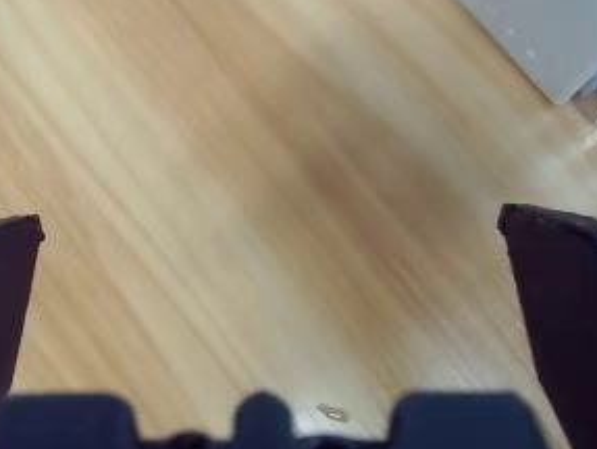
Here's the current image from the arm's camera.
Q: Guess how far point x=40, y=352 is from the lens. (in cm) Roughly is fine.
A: 29 centimeters
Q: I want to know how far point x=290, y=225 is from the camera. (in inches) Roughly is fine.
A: 11 inches
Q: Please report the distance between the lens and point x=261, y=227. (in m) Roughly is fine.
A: 0.28 meters
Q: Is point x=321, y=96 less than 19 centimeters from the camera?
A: No
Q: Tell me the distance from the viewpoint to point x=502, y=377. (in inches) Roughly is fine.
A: 10 inches
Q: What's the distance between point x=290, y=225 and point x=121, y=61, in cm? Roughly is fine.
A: 11 centimeters
